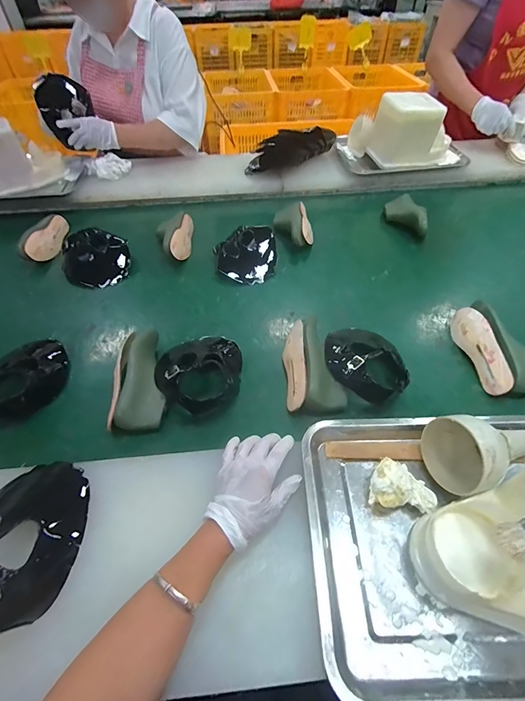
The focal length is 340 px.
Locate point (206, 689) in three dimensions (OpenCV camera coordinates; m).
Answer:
(-0.053, 0.320, 0.325)

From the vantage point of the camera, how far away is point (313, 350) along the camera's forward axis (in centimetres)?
58.4

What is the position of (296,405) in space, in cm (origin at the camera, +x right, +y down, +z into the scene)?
(5.6, 8.9, 56.0)

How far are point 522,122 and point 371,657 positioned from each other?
1.419 meters

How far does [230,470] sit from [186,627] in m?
0.158

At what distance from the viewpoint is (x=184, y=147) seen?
3.807ft

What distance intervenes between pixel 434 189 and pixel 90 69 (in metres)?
1.163

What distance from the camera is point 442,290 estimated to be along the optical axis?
812 millimetres

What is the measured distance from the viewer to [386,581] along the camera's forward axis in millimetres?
375

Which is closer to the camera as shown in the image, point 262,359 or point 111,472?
point 111,472

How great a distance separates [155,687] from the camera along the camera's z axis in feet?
0.993

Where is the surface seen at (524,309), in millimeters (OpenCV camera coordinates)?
(587, -92, 771)

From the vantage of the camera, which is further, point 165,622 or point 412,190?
point 412,190

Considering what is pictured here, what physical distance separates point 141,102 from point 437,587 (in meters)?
1.378

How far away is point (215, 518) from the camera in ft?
1.244

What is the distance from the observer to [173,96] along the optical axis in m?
1.036

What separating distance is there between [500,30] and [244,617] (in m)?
1.590

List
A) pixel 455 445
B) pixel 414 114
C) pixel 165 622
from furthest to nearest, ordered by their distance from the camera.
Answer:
pixel 414 114, pixel 455 445, pixel 165 622

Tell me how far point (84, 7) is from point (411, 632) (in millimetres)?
1493

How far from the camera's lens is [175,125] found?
1.068 meters

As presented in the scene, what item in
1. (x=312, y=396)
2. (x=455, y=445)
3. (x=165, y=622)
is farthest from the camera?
(x=312, y=396)

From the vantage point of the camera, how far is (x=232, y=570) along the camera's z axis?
0.389 metres

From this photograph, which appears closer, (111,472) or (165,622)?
(165,622)
